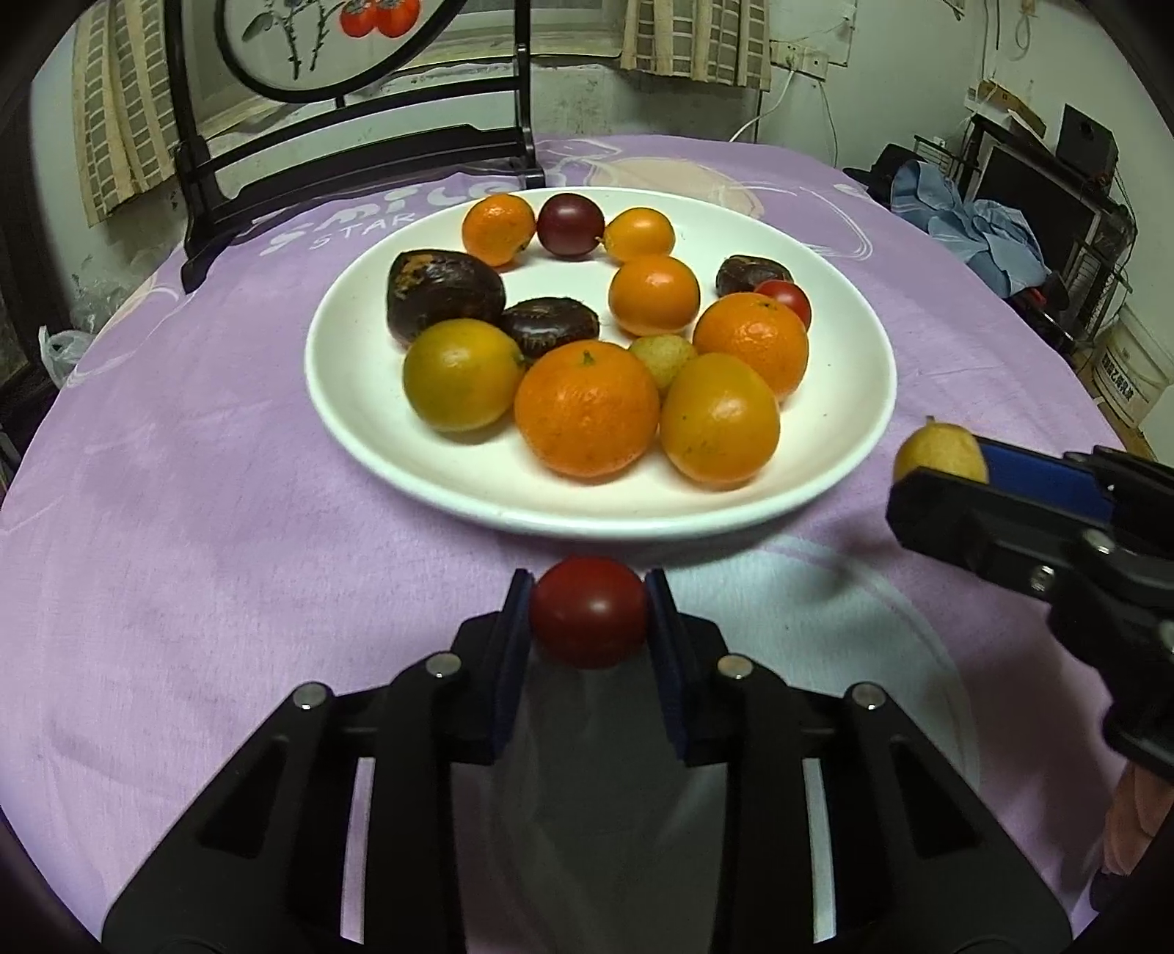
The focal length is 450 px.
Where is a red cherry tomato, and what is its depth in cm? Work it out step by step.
Position in the image: (588, 622)
Edge pixels: (530, 612), (646, 612)
Size in the image = 646 - 530 = 116 px
Physical size: about 2.8 cm
Depth = focal length * physical size / size in the image = 450 * 2.8 / 116 = 10.9 cm
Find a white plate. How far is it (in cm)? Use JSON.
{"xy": [344, 412], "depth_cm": 13.1}
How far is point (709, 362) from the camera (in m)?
0.130
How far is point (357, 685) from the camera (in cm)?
10.6
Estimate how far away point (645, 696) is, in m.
0.110
